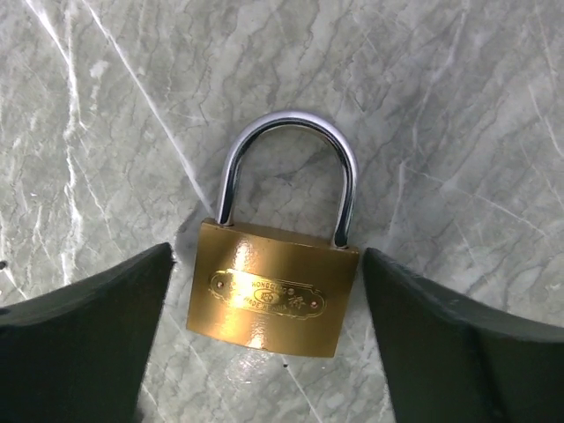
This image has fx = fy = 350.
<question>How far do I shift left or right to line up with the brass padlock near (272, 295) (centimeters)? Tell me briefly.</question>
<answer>Maybe 0.3 centimetres to the right.</answer>
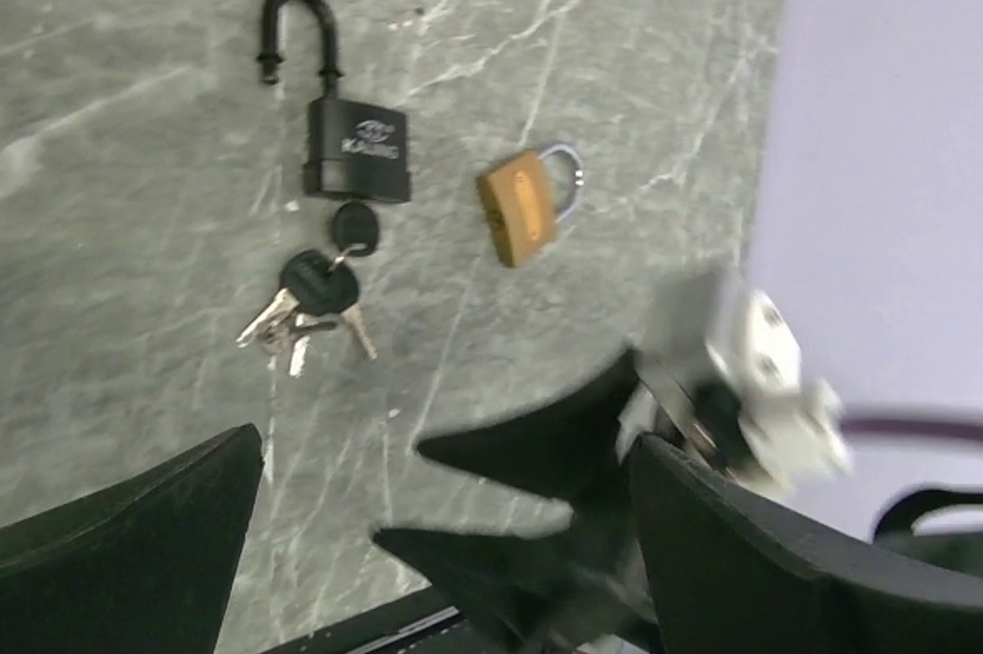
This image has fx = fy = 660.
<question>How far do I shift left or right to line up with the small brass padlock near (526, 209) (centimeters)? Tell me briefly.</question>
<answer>Maybe 4.1 centimetres to the right.</answer>
